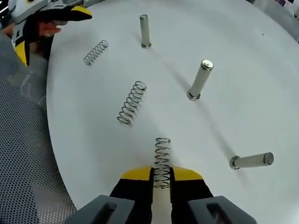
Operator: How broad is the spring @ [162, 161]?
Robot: 0.017 meters
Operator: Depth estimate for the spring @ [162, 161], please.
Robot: 0.125 meters
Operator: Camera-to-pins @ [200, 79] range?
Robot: 0.117 meters
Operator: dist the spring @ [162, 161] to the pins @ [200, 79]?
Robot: 0.091 meters
